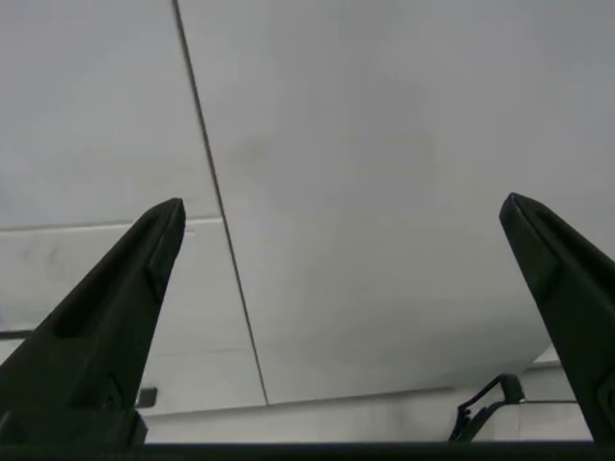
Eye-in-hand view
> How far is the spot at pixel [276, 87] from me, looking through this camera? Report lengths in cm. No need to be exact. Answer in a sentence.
The spot at pixel [276, 87] lies at roughly 22 cm from the camera.
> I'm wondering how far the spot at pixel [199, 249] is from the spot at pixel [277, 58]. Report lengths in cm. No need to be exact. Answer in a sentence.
As the crow flies, the spot at pixel [277, 58] to the spot at pixel [199, 249] is 16 cm.
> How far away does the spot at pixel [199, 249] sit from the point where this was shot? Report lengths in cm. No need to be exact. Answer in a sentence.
From the viewpoint of this photo, the spot at pixel [199, 249] is 32 cm away.
